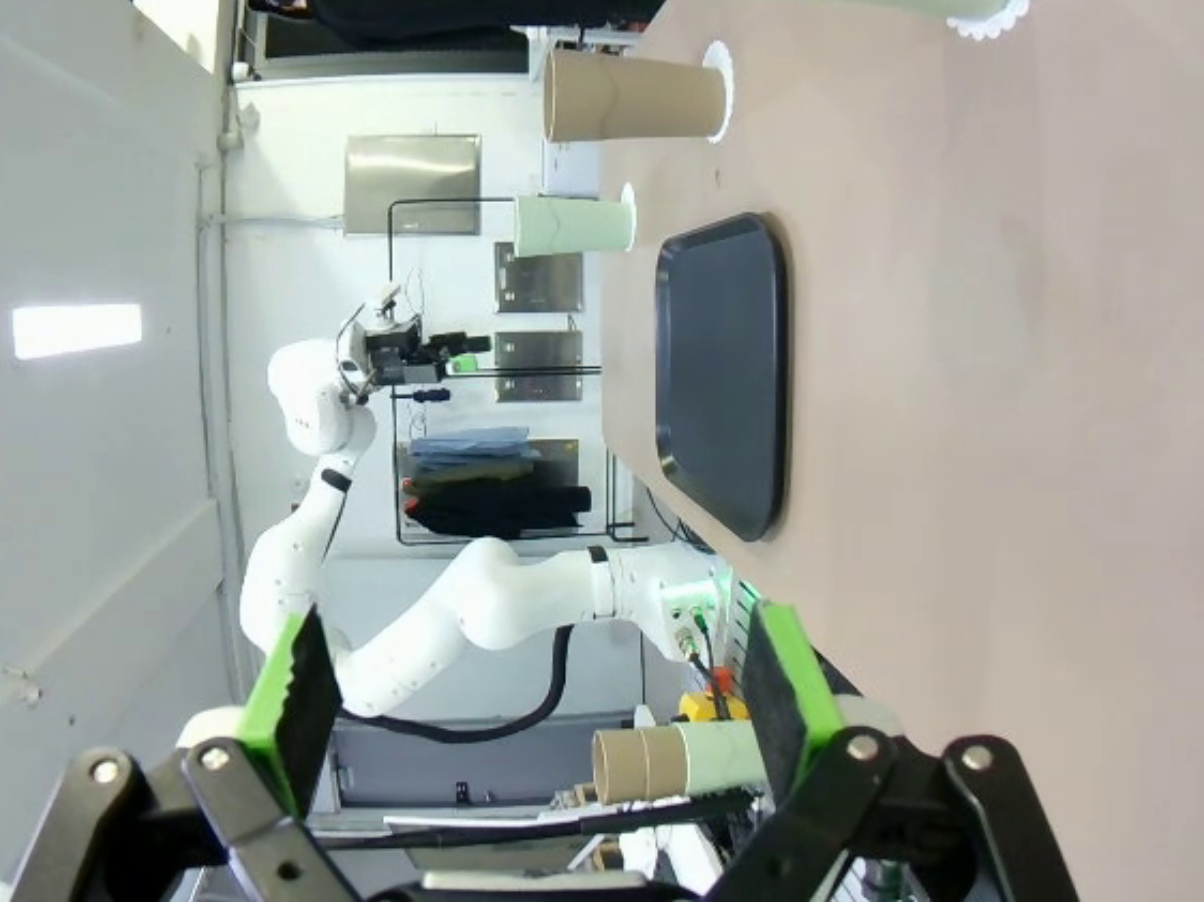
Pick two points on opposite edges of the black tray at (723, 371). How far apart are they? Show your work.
Physical size ≈ 26.5 cm
Edges: (723, 221), (723, 523)
Size in pixels = 523 - 221 = 302 px
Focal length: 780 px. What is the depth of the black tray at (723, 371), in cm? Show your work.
Depth = focal length * physical size / size in pixels = 780 * 26.5 / 302 = 68.4 cm
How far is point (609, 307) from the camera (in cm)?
119.9
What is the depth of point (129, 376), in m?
3.06
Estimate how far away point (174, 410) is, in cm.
357.5
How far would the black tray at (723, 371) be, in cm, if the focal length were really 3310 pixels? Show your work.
Depth = focal length * physical size / size in pixels = 3310 * 26.5 / 302 = 290.4 cm
